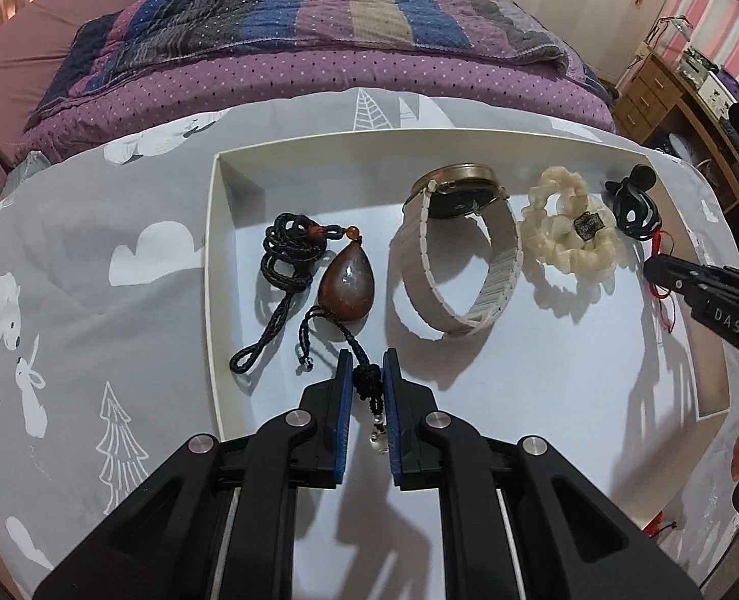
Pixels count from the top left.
As the crow flies, the brown teardrop pendant at [345, 290] to the cream scrunchie at [568, 233] is 13.1 centimetres.
Depth-wise, of the brown teardrop pendant at [345, 290] and the cream scrunchie at [568, 233], the nearer is the brown teardrop pendant.
Between point [194, 429] and point [524, 383], the distance is 15.5 centimetres.
Looking at point [615, 251] and point [534, 64], the camera sits closer to point [615, 251].
The camera sees the white tray at [222, 274] at a depth of 11.9 centimetres.
Seen from the camera, point [524, 383] lies at a depth of 13.7 centimetres.
The distance between the lens and point [332, 89] is 65.5 centimetres.
